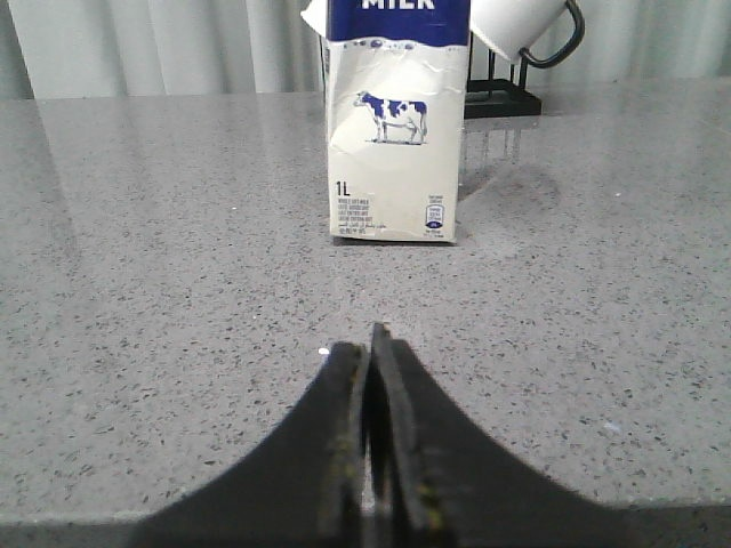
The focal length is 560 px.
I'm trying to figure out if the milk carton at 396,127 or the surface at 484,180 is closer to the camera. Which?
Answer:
The milk carton at 396,127
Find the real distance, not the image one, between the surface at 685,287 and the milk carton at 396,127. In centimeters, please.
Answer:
About 16.4 cm
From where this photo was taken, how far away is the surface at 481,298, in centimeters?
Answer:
About 27.5 cm
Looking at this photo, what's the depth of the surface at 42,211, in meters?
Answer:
About 0.397 m
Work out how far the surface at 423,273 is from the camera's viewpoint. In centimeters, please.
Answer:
About 29.9 cm
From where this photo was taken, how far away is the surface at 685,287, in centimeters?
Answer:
About 27.8 cm
